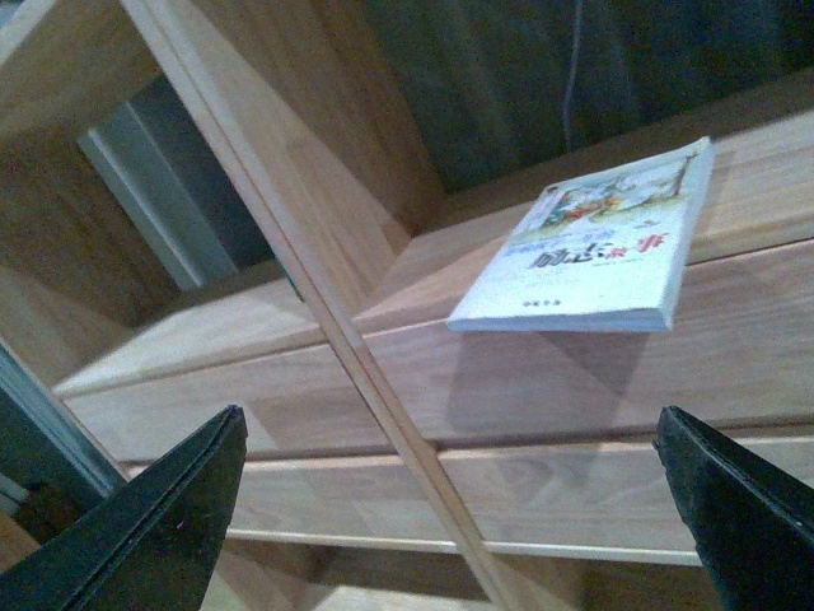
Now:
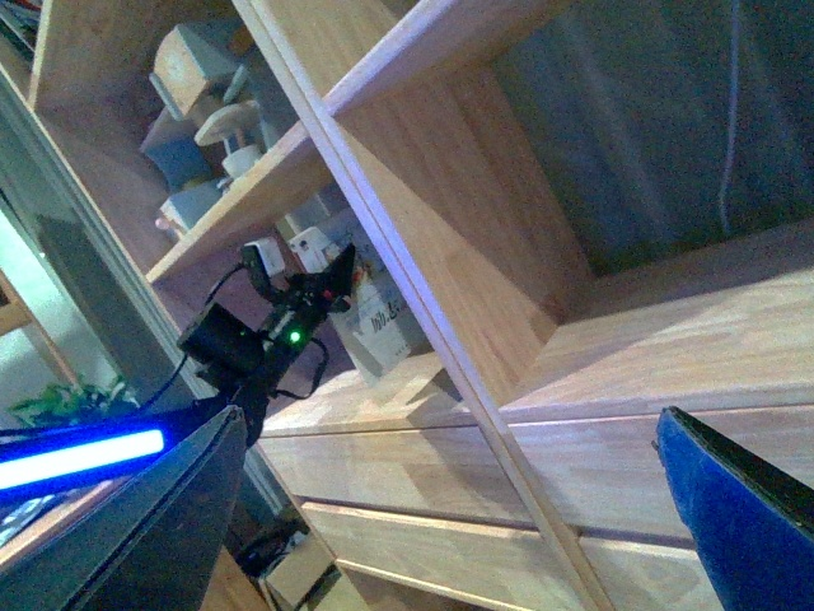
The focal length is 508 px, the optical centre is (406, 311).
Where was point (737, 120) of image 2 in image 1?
[579, 33]
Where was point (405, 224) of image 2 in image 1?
[233, 93]
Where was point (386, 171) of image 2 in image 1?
[206, 22]
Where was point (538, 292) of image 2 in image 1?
[391, 200]
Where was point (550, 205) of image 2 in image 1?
[401, 112]
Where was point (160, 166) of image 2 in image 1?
out of view
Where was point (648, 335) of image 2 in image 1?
[504, 233]
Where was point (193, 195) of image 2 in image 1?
out of view
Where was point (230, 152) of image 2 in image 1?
out of view
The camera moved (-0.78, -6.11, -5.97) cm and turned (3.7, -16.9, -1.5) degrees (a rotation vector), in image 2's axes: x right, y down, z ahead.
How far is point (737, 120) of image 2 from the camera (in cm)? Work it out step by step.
Match in image 1: (579, 33)
Lens distortion: small
With the camera's turn undone = (579, 33) rotated by (-3.7, 16.9, 1.5) degrees = (769, 41)
Shift in y = 41 − 120 = -79 px
Pixels from centre = 41 − 311 = -270 px
Depth = (focal length × move down − pixels from centre × move ahead) / shift = (508 × (-6.11) − (-270) × (-5.97)) / (-79) = (-3103.88 − 1611.9) / (-79) = -4715.78 / (-79) = 59.7 cm
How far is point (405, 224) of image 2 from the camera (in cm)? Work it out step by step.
Match in image 1: (233, 93)
Lens distortion: small
With the camera's turn undone = (233, 93) rotated by (-3.7, 16.9, 1.5) degrees = (396, 139)
Shift in y = 139 − 224 = -85 px
Pixels from centre = 139 − 311 = -172 px
Depth = (focal length × move down − pixels from centre × move ahead) / shift = (508 × (-6.11) − (-172) × (-5.97)) / (-85) = (-3103.88 − 1026.84) / (-85) = -4130.72 / (-85) = 48.6 cm
